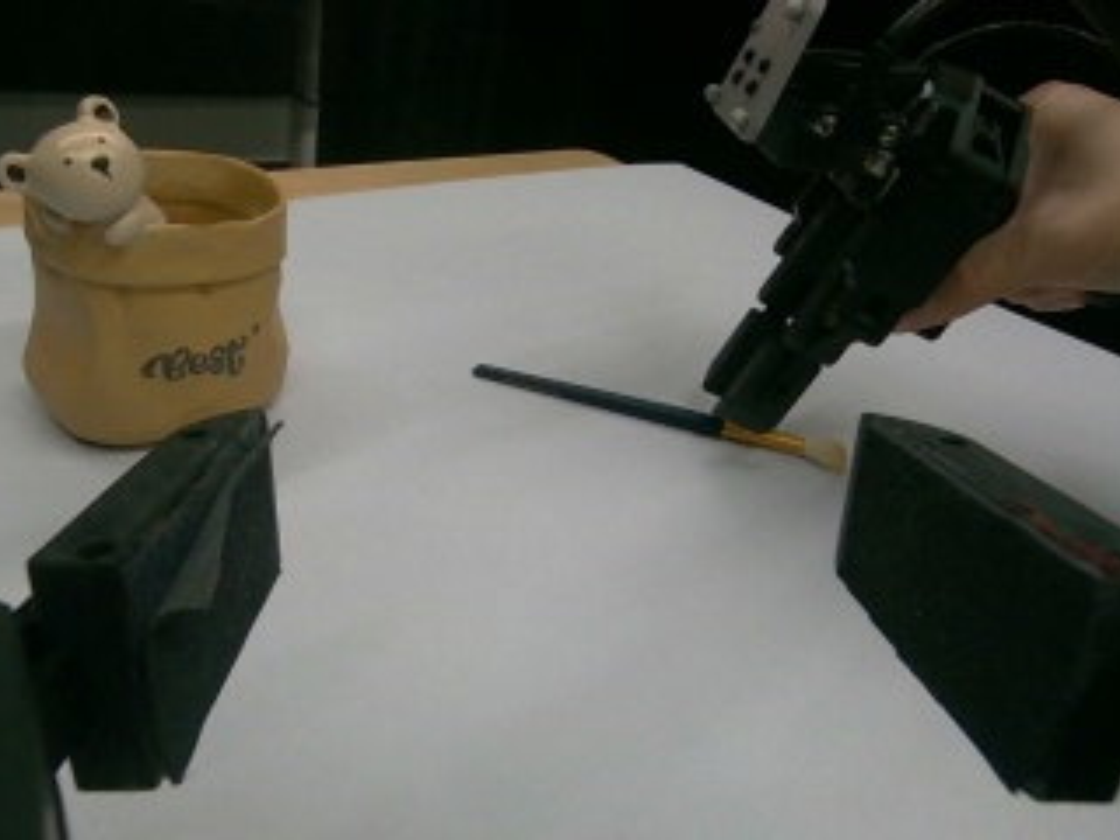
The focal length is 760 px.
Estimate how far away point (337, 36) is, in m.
1.867
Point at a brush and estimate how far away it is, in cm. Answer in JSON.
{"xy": [596, 400], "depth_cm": 32.8}
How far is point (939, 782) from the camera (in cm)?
20.4
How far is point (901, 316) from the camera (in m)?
0.252
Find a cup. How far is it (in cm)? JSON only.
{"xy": [159, 316], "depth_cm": 22.9}
